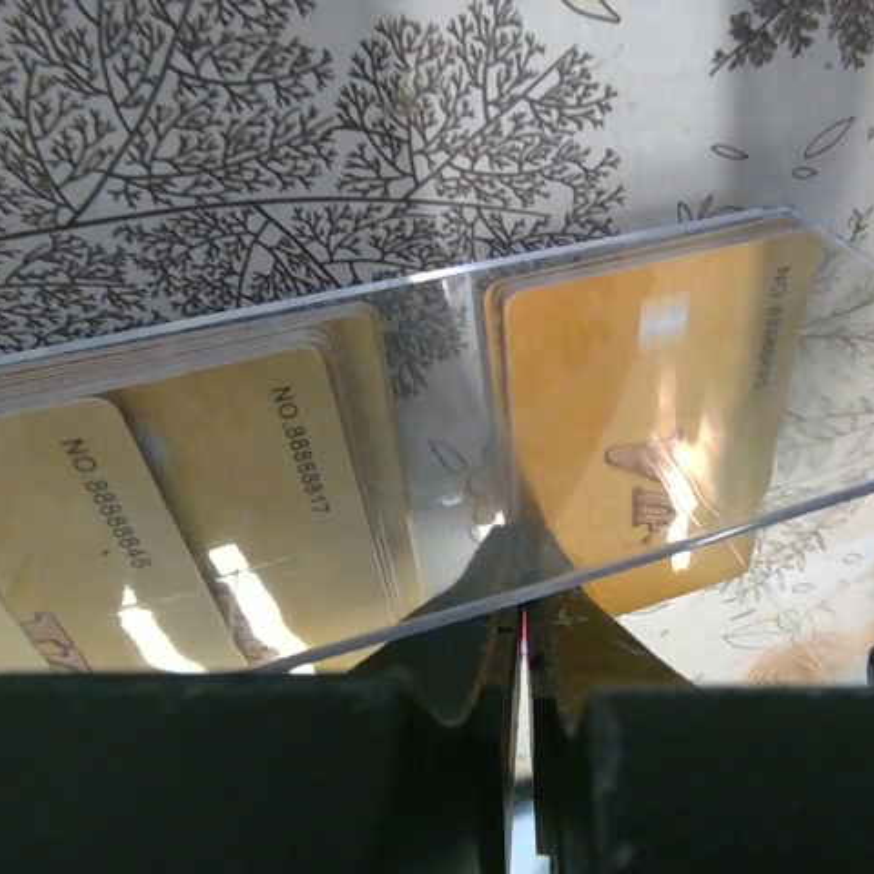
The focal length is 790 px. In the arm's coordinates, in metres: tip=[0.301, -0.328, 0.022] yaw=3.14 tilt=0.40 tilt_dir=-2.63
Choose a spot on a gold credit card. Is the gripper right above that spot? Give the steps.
Gold credit card: at (33, 481)
Going straight down, the gripper lands at: (506, 511)
Offset right in the image ≈ -0.071 m
Offset up in the image ≈ 0.037 m
Image right, in the arm's axes = (cos(yaw), sin(yaw)) = (cos(3.14), sin(3.14)) = (-1.000, 0.002)
Image up, in the arm's axes = (-sin(yaw), cos(yaw)) = (-0.002, -1.000)
Move = offset right * image right + offset up * image up = -0.071 * (-1.000, 0.002) + 0.037 * (-0.002, -1.000) = (0.071, -0.037) m
Goal = tip + move = (0.301, -0.328) + (0.071, -0.037) = (0.372, -0.365) m
Length of the move = sqrt(0.071^2 + (-0.037)^2) = 0.080 m
Lined up (within 0.02 m)? 0.080 >= 0.02, so no
